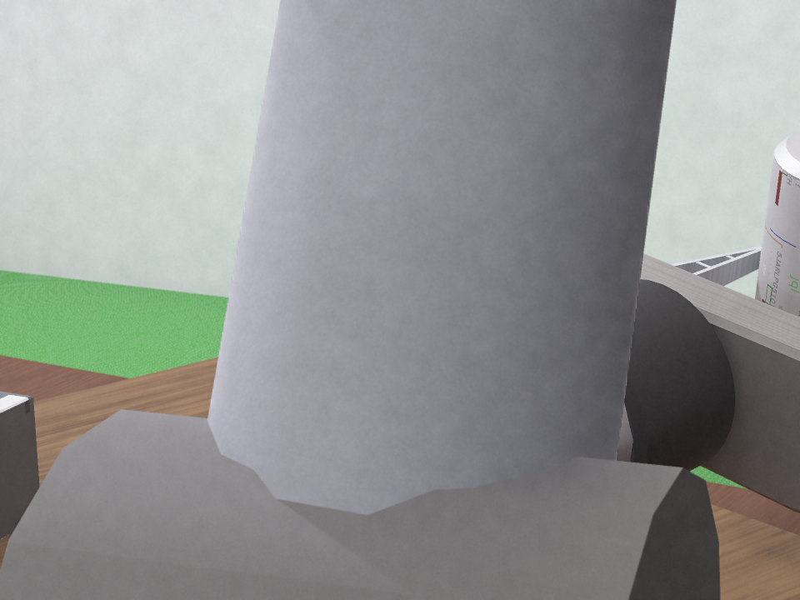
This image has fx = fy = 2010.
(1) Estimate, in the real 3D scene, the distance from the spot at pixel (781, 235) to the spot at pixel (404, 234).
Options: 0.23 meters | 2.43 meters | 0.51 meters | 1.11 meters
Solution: 0.51 meters
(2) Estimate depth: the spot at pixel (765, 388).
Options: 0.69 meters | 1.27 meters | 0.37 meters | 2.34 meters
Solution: 0.69 meters
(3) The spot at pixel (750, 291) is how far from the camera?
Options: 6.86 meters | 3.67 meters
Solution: 3.67 meters
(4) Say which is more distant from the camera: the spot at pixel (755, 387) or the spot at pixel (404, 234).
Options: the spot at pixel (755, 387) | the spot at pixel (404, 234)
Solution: the spot at pixel (755, 387)
